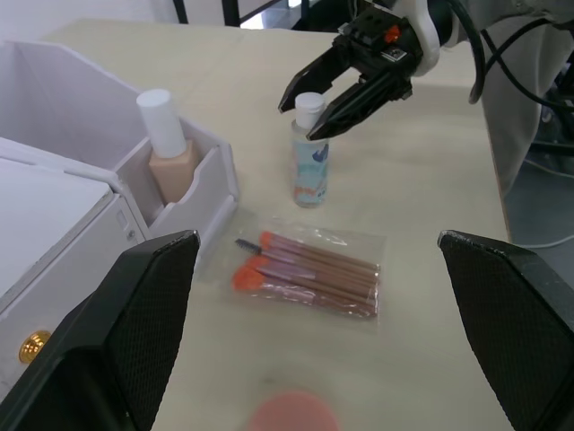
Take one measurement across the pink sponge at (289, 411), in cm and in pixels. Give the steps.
Actual span ≈ 4.6 cm
Edge pixels: (256, 411), (331, 411)
Apparent span = 331 - 256 = 75 px
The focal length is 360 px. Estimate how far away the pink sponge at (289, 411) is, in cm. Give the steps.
Depth = focal length · actual span / apparent span = 360 · 4.6 / 75 = 22.1 cm
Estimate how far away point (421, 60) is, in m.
0.268
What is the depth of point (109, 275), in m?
0.070
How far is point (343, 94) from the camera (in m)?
0.265
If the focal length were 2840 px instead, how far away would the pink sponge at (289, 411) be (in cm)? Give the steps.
Depth = focal length · actual span / apparent span = 2840 · 4.6 / 75 = 174.2 cm
